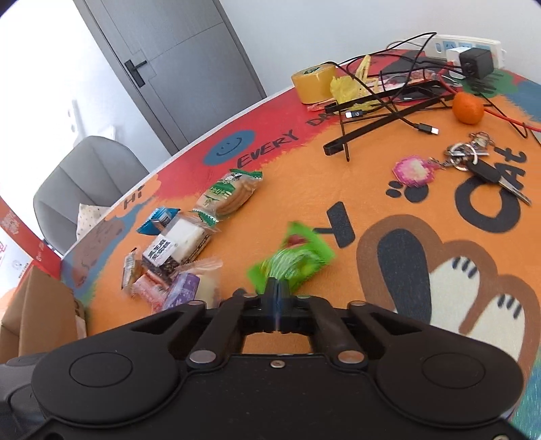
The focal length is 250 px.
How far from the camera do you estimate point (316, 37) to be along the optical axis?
82.5cm

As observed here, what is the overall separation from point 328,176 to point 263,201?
0.072 meters

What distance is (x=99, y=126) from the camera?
54.13 inches

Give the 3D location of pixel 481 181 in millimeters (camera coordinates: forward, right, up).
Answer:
(170, 184, 37)

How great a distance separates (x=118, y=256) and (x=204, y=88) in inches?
65.72

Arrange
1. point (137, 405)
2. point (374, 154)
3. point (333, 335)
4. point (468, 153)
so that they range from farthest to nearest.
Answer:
point (374, 154), point (468, 153), point (333, 335), point (137, 405)

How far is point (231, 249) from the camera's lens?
0.775 ft

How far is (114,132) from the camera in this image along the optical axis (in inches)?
53.98

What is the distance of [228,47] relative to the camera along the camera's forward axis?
148.8 centimetres

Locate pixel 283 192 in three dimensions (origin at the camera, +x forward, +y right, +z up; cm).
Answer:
(26.1, 0.6, 3.1)

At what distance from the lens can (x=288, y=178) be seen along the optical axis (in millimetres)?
274

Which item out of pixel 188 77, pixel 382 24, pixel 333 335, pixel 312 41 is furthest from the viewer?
pixel 188 77

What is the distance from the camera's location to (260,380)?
0.049m

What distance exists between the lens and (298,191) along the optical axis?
0.253 m

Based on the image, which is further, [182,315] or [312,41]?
[312,41]

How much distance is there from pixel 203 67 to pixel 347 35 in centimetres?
122.8

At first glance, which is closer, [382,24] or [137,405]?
[137,405]

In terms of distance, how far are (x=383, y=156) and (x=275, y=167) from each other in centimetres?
12.7

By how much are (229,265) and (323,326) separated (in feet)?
0.525

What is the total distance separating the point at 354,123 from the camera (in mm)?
299

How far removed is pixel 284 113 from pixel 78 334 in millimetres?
446

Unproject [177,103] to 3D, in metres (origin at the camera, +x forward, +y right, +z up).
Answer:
(1.574, -0.728, 0.859)
